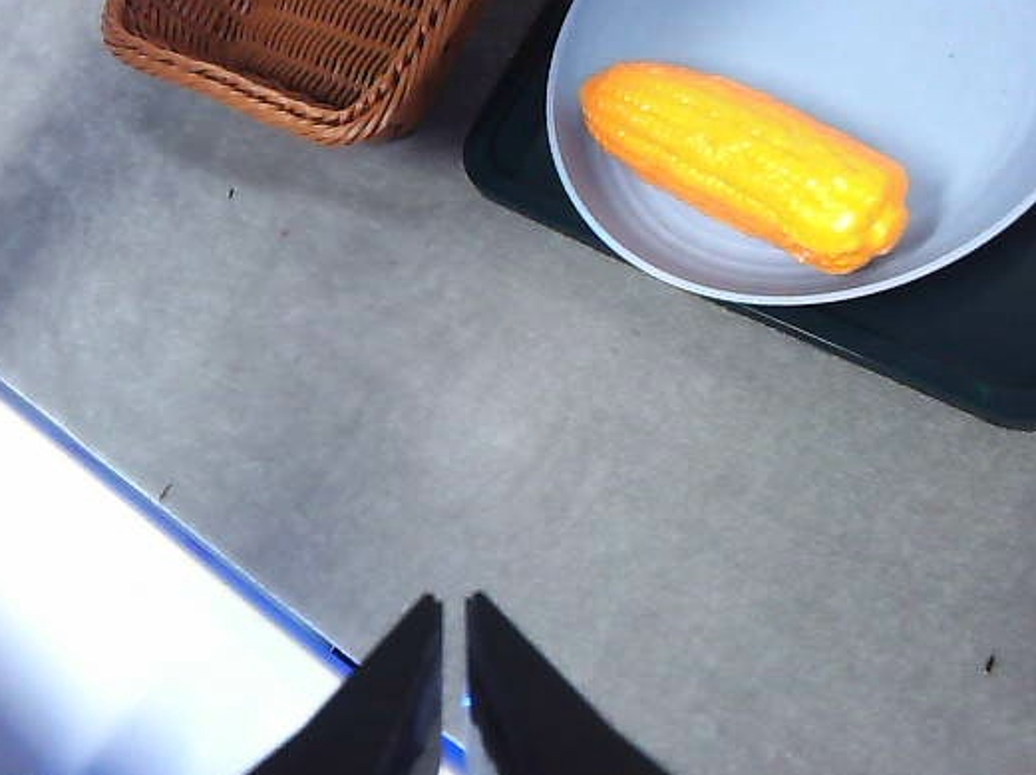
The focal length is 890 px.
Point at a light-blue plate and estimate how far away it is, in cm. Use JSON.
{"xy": [911, 32], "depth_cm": 34.3}
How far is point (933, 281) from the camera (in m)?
0.320
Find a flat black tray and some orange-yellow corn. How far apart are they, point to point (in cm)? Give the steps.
Flat black tray: pixel (971, 356), depth ≈ 30.9 cm
Orange-yellow corn: pixel (750, 163), depth ≈ 31.5 cm
Gap in the image plane ≈ 10.0 cm
Depth gap = 31.5 − 30.9 = 0.6 cm
Distance = √(gap in the image plane² + depth gap²) = √(10.0² + 0.6²) = 10.0 cm
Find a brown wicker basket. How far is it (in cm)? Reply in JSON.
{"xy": [305, 20], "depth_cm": 46.6}
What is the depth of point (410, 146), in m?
0.434
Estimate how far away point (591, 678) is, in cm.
33.4
